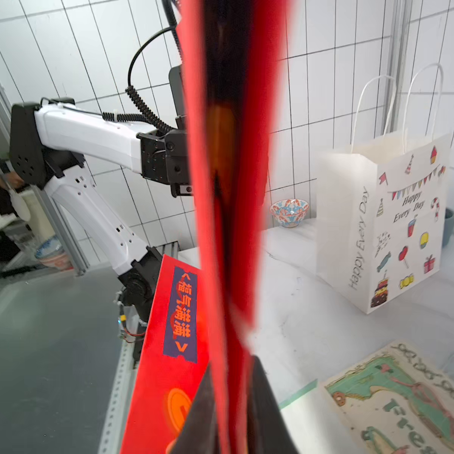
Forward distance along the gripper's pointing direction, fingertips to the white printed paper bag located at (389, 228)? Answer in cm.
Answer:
32 centimetres
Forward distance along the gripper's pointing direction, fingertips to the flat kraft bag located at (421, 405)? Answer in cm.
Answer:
14 centimetres
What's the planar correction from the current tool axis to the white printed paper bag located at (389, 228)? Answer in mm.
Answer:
262 millimetres right, then 105 millimetres down
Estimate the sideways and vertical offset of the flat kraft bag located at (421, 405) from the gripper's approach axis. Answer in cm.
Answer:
25 centimetres right, then 26 centimetres down
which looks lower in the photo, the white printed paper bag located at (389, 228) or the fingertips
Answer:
the fingertips
